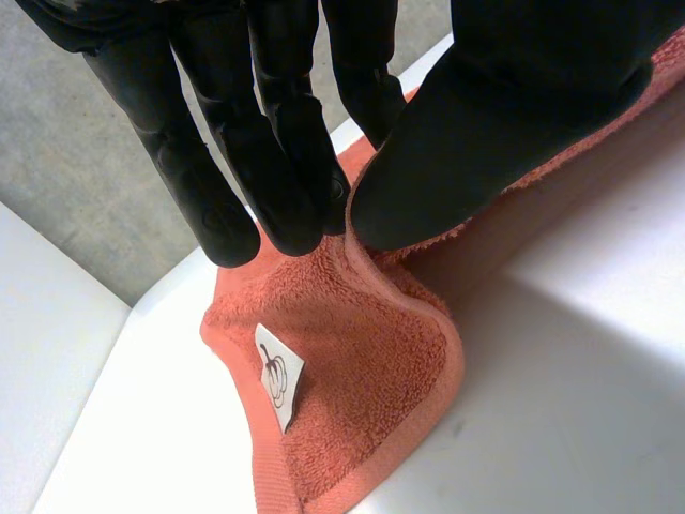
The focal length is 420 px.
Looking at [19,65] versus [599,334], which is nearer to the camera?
[599,334]

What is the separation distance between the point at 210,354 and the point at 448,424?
22.4cm

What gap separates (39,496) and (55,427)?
0.241ft

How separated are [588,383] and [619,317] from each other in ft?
0.080

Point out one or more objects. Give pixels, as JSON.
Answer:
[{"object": "small white label", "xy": [279, 375]}]

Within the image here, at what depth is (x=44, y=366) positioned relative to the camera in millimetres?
445

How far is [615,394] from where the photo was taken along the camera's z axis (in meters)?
0.111

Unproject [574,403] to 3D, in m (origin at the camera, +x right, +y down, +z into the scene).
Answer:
(0.064, 0.039, 0.115)

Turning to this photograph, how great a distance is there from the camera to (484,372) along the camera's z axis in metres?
0.140

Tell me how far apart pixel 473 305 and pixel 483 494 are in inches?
2.80

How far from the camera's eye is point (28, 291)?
0.507 m

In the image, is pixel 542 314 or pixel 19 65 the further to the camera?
pixel 19 65

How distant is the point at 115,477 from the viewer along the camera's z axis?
0.885ft

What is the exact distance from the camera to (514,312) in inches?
5.94

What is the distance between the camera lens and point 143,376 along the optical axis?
38.0cm

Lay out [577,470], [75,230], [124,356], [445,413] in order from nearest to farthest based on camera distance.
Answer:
1. [577,470]
2. [445,413]
3. [124,356]
4. [75,230]

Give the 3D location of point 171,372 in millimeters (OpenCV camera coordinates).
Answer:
(-140, 91, 341)

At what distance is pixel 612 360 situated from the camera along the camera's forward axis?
118 millimetres
